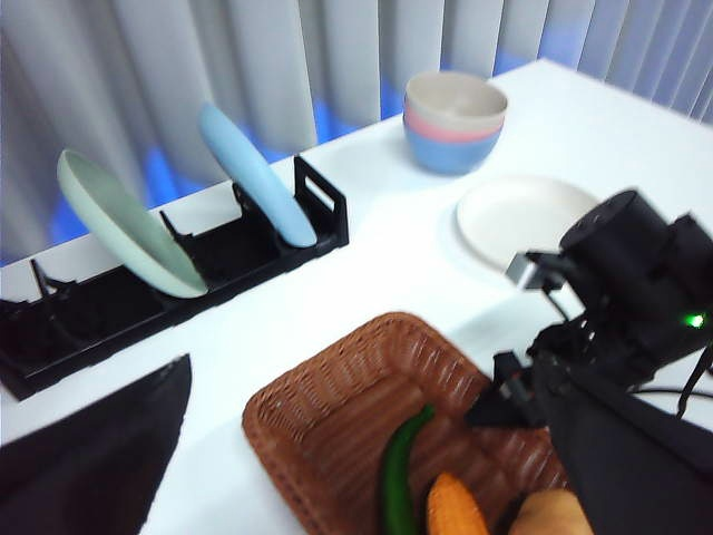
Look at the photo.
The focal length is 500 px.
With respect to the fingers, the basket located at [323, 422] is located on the left.
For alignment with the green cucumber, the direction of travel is right.
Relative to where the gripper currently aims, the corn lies 2.7in right and 9.1in down.
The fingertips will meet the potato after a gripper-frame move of 5.1in right, 8.4in down and 6.2in forward.
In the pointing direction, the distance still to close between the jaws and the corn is 7.2in.
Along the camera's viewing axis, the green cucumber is 16.4in out.
